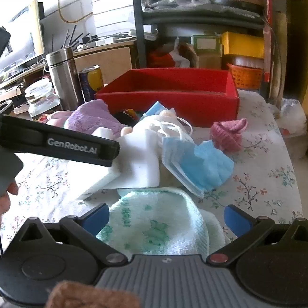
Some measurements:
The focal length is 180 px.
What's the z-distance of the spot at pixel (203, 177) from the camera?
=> 197 millimetres
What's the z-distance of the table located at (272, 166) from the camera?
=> 232 millimetres
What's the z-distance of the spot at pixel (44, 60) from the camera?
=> 960 millimetres
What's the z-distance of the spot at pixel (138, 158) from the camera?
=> 179 millimetres
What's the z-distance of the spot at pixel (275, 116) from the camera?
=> 590 millimetres
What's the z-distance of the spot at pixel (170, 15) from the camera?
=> 568 millimetres
